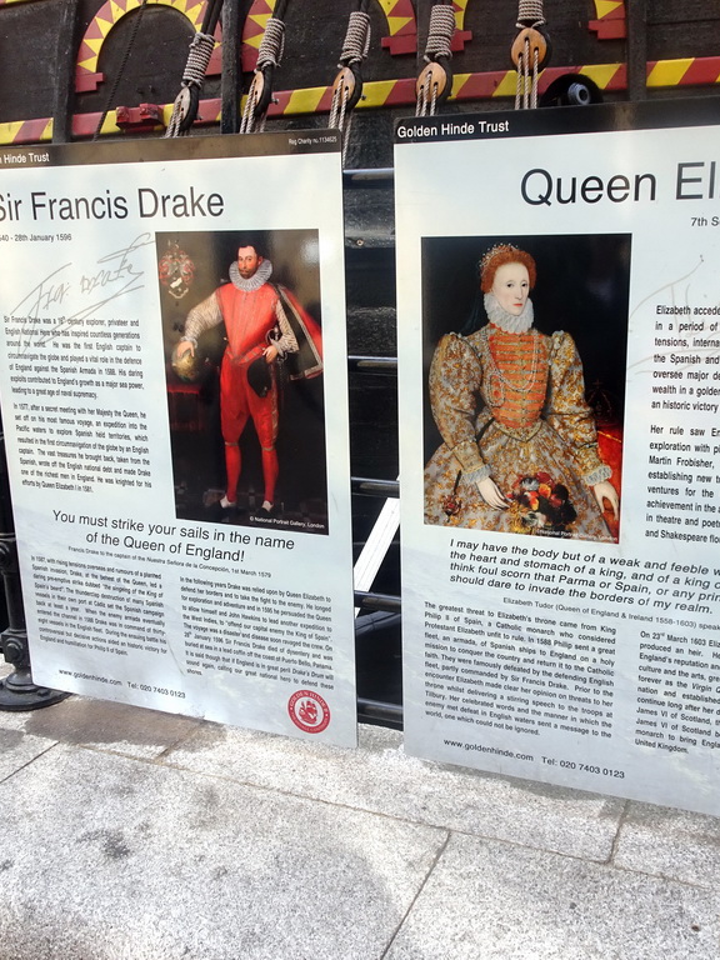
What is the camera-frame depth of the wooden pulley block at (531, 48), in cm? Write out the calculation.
Edge pixels: (526, 27), (526, 69)
True span across the view ≈ 16.9 cm
Span in pixels = 69 - 27 = 42 px
Focal length ≈ 850 px
Distance from the camera = focal length * true span / span in pixels = 850 * 16.9 / 42 = 342.0 cm
